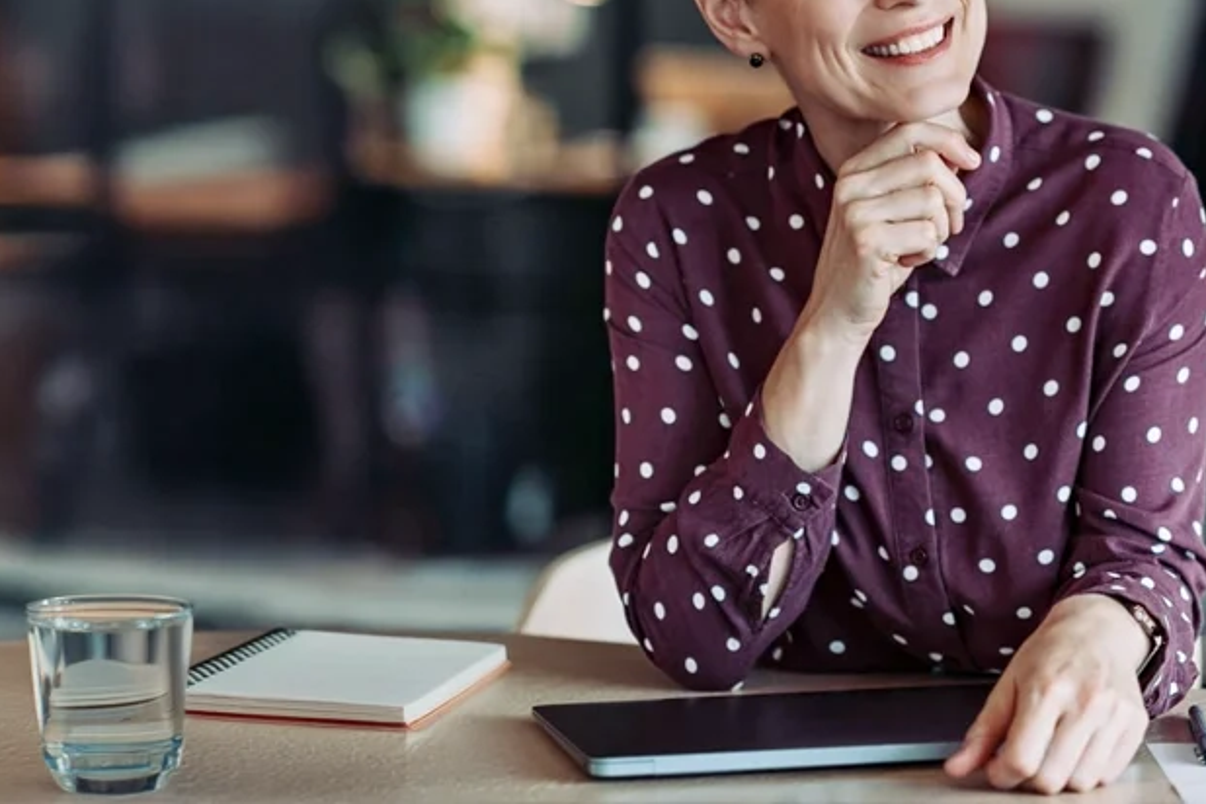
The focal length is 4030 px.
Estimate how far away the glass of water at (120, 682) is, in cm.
194.6
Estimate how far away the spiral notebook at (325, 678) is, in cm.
210.8
